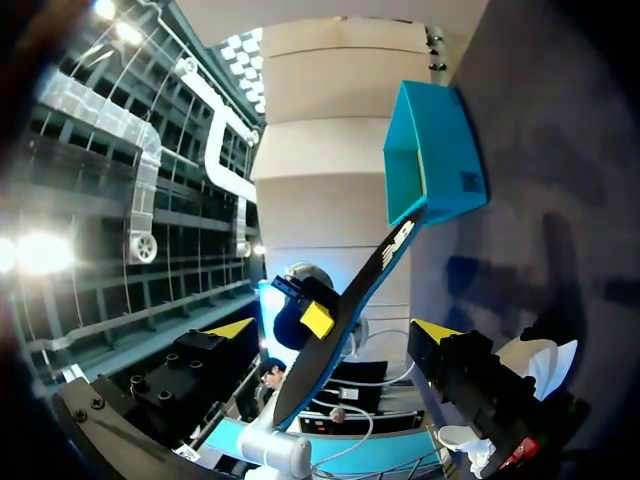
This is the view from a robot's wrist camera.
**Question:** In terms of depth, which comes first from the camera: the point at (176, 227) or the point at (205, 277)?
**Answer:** the point at (176, 227)

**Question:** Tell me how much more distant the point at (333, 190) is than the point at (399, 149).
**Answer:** 1.01 m

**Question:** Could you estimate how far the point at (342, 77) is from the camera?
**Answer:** 1.48 m

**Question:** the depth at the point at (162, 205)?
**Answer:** 3.50 m

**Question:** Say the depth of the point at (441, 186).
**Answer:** 0.33 m

